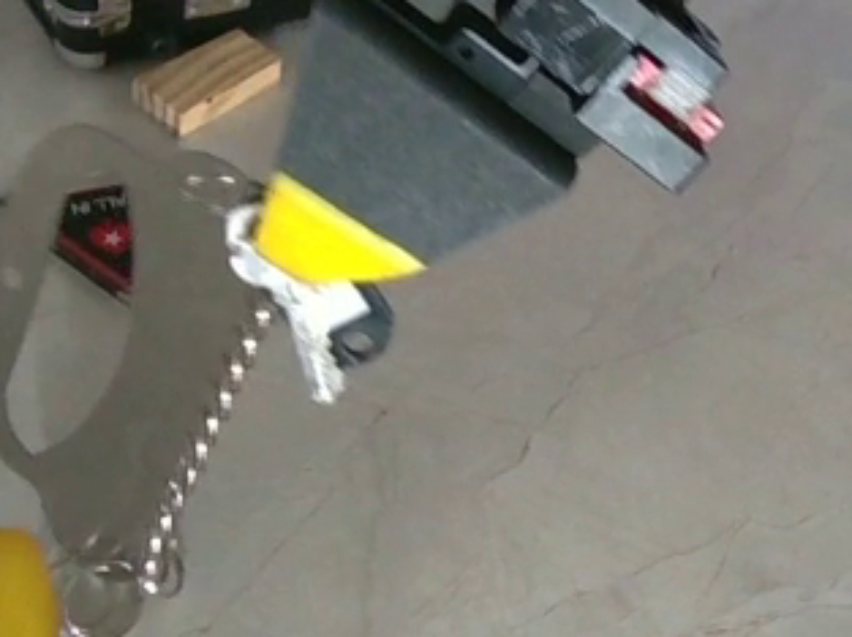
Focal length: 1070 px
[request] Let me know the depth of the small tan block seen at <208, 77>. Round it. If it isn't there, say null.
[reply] Depth: 18 inches.
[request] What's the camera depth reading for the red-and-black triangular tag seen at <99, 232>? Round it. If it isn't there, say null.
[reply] About 16 inches.
